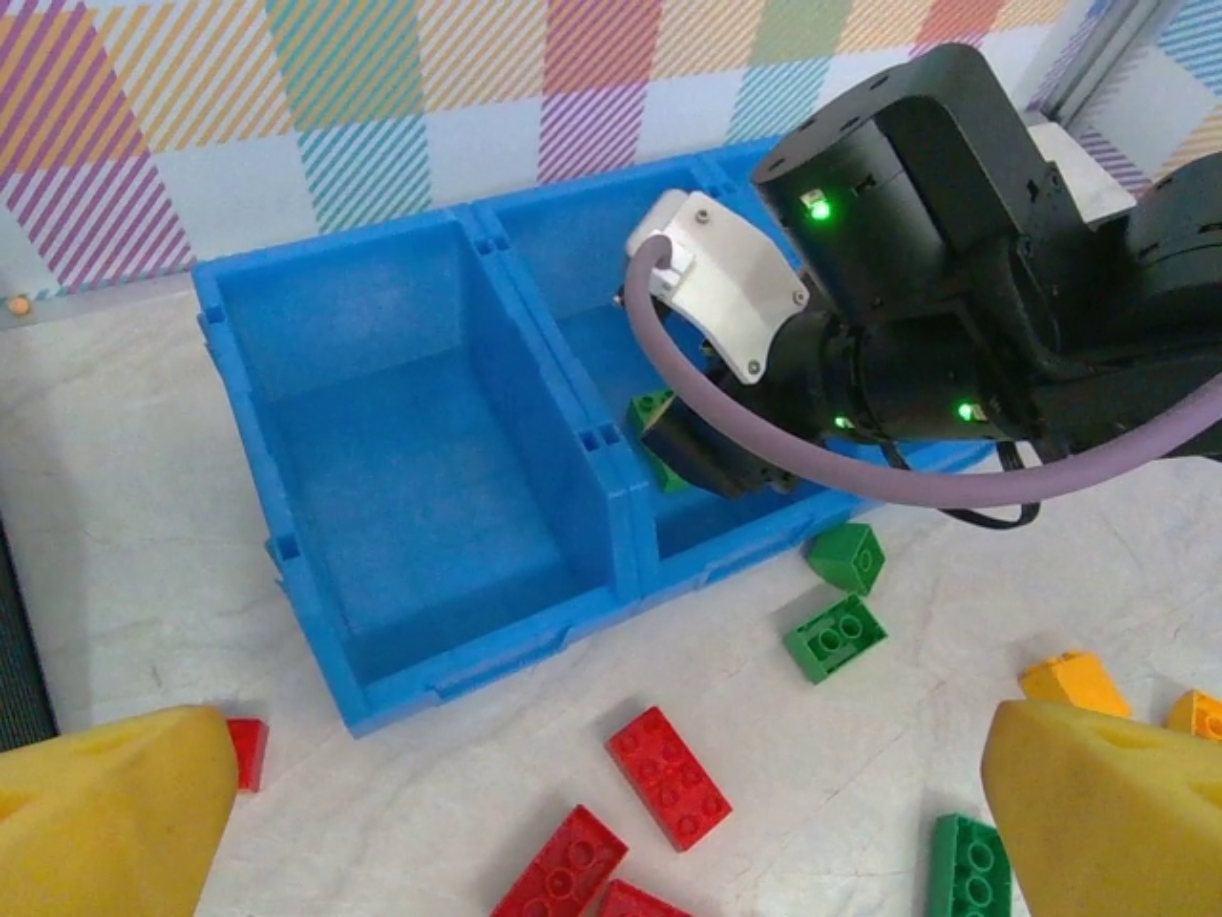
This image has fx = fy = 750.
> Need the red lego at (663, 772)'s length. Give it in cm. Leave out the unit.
6.3
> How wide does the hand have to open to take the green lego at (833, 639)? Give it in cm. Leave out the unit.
3.1
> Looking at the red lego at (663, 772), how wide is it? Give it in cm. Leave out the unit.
3.3
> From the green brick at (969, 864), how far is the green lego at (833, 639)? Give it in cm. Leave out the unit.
12.6
